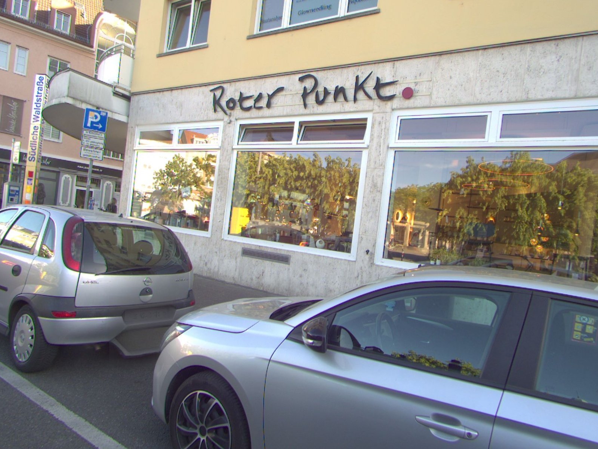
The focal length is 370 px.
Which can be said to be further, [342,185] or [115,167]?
[115,167]

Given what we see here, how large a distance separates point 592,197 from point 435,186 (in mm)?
4035

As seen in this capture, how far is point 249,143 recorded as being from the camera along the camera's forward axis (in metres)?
8.61

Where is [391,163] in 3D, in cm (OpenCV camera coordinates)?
(161, -101, 639)

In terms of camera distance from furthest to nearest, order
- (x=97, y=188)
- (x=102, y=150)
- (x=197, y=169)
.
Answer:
(x=97, y=188) > (x=197, y=169) > (x=102, y=150)

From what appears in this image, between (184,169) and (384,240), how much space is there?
25.1 ft

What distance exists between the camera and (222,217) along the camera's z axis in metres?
8.36

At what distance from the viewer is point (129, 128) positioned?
10.4m

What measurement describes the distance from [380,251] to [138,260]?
394 cm

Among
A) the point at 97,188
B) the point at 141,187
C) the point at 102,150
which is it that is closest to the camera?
the point at 102,150

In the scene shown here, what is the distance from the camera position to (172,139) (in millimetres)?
11451

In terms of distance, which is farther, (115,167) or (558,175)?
(115,167)

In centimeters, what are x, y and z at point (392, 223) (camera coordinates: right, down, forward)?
(169, -1, 663)

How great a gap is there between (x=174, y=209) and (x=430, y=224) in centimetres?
736

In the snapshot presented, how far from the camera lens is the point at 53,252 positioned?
3.20 meters

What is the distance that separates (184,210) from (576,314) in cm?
870

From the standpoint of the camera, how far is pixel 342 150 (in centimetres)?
687

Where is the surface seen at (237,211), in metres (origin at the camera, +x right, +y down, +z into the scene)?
(-1.40, -0.28, 8.56)

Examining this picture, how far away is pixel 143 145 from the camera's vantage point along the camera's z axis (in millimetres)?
10084

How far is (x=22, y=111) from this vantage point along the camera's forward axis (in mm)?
23111

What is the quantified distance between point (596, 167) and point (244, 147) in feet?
25.1

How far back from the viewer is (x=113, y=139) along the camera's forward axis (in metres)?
13.1

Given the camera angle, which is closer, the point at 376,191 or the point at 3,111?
the point at 376,191
